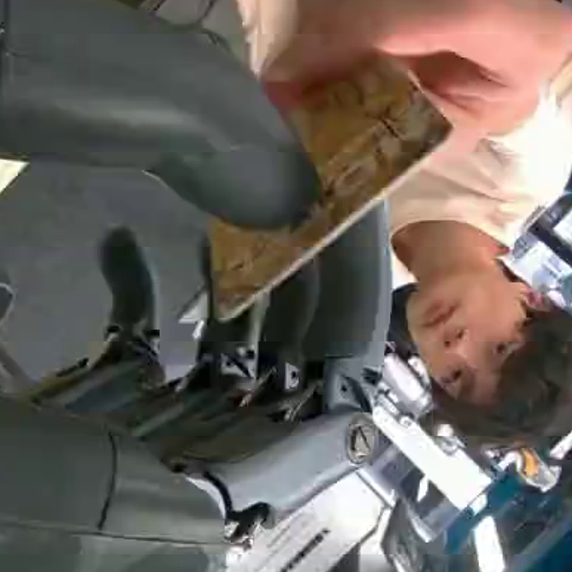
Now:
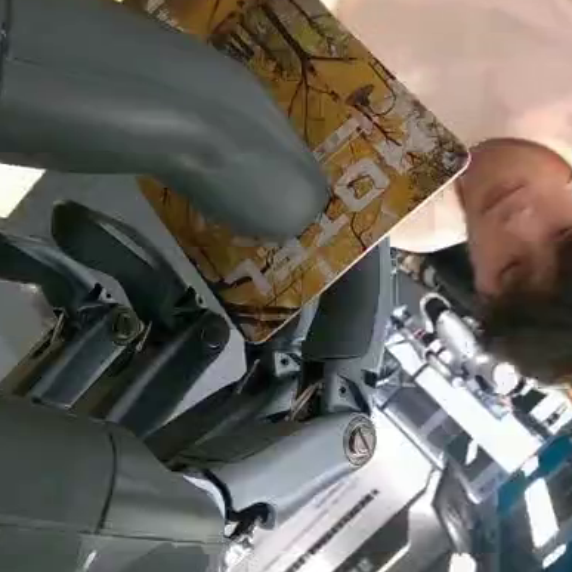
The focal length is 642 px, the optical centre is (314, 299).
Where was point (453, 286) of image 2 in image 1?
[397, 328]
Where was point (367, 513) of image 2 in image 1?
[317, 554]
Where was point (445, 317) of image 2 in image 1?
[390, 360]
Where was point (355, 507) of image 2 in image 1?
[306, 548]
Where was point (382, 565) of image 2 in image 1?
out of view
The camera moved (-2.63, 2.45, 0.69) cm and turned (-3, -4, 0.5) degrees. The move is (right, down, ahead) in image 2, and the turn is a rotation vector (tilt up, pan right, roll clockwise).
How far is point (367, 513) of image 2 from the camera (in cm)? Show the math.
Same point in image 1: (317, 554)
Lens distortion: small
Without the rotation = (317, 554) rotated by (3, 4, -0.5) degrees = (363, 516)
Disparity in x = 363 − 367 = -4 px, too small to triangulate
Depth by eye ≈ 510.9 cm
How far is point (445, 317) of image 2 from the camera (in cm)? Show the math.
Same point in image 1: (390, 360)
Lens distortion: small
Without the rotation = (390, 360) rotated by (3, 4, -0.5) degrees = (436, 326)
Disparity in x = 436 − 445 = -9 px, too small to triangulate
Depth by eye ≈ 195.6 cm
